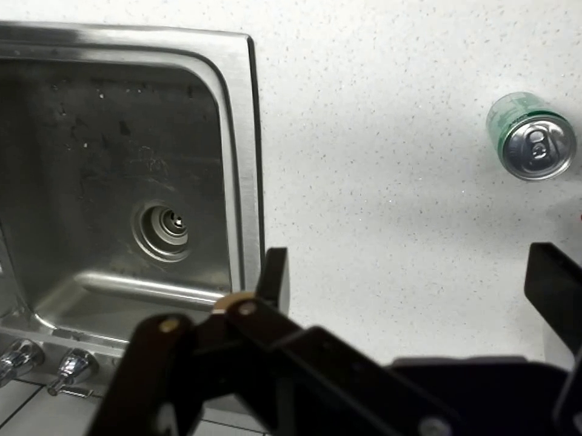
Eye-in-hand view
Q: Point <340, 226> is less than 0.8 m from camera, true?
A: Yes
Q: For this image, is the camera closer to point <273, 97> or not, when compared with point <54, 332>?
A: Yes
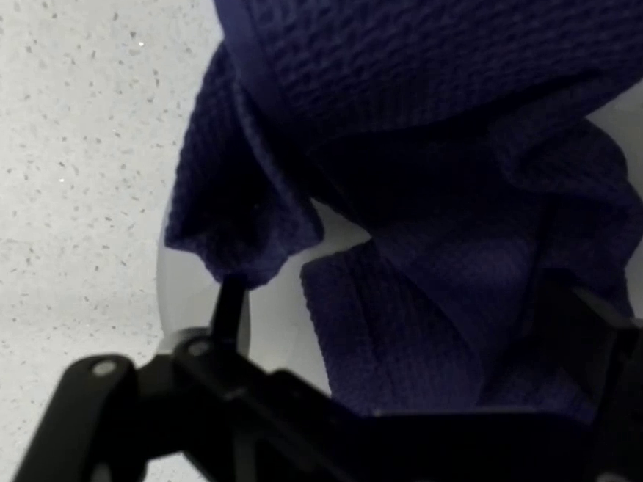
Q: Point <63, 109> is less than 0.3 m from camera, true?
A: Yes
Q: For this image, is the camera closer to point <430, 276> or not, when compared with point <33, 196>?
A: Yes
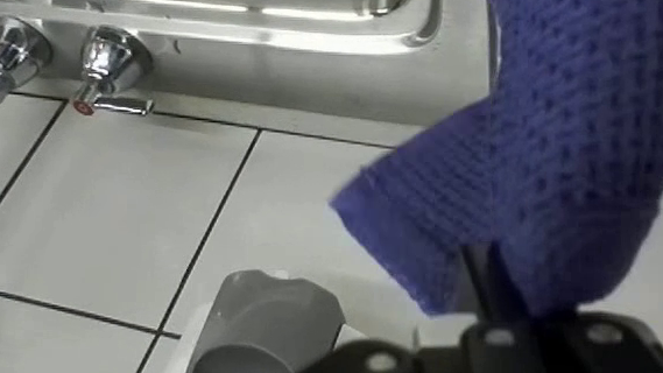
Q: Point <399, 129> is less than 1 m from camera, true?
A: Yes
